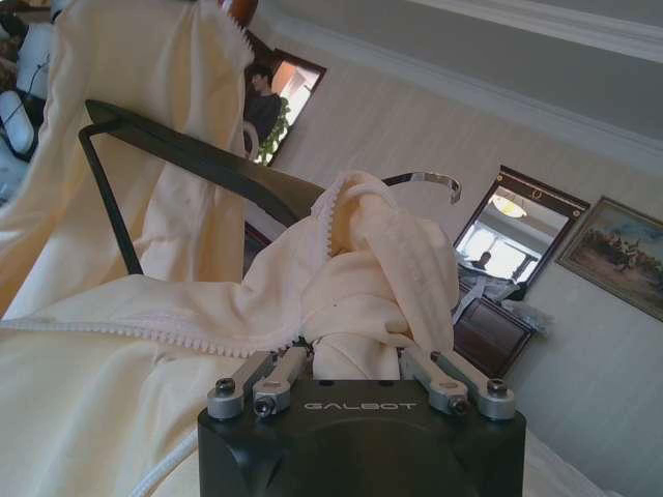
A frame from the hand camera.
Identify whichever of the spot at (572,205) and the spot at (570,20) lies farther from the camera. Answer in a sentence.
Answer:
Depth comparison of the spot at (572,205) and the spot at (570,20): the farther is the spot at (572,205).
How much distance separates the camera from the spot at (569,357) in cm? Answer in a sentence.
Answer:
Relative to the camera, the spot at (569,357) sits at a depth of 304 centimetres.
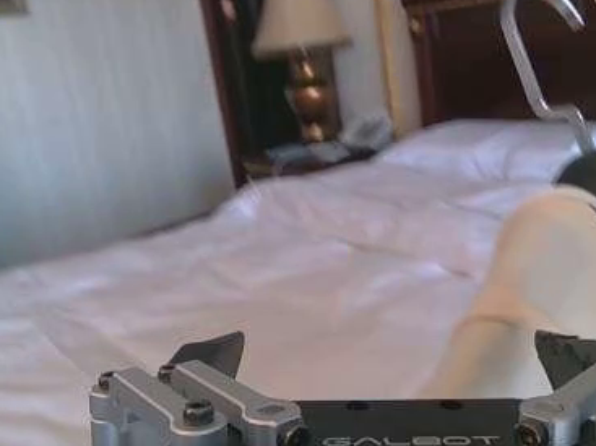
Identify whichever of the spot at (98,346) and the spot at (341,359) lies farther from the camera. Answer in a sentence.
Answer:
Depth comparison of the spot at (98,346) and the spot at (341,359): the farther is the spot at (98,346).
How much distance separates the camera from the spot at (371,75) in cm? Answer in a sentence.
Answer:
Relative to the camera, the spot at (371,75) sits at a depth of 282 centimetres.
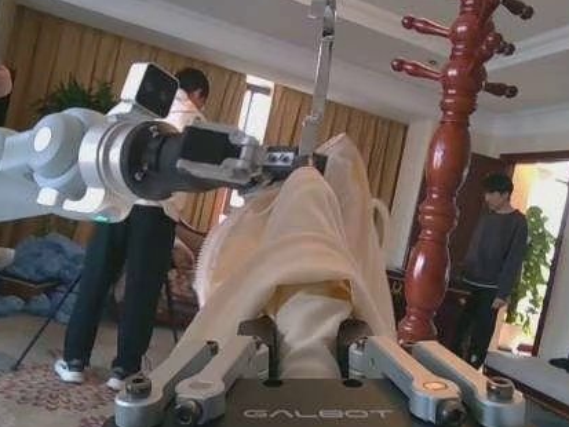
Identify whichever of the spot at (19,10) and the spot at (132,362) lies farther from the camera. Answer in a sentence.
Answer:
Depth comparison of the spot at (19,10) and the spot at (132,362): the farther is the spot at (19,10).
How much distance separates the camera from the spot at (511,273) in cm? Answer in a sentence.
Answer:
Relative to the camera, the spot at (511,273) sits at a depth of 364 centimetres.
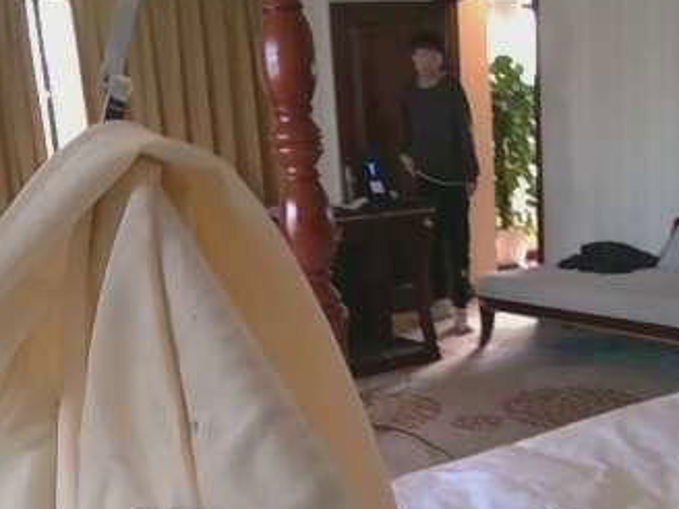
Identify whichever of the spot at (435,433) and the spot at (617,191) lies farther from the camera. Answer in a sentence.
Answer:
Depth comparison of the spot at (435,433) and the spot at (617,191): the farther is the spot at (617,191).
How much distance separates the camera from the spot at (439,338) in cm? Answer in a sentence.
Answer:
Relative to the camera, the spot at (439,338) sits at a depth of 468 centimetres.
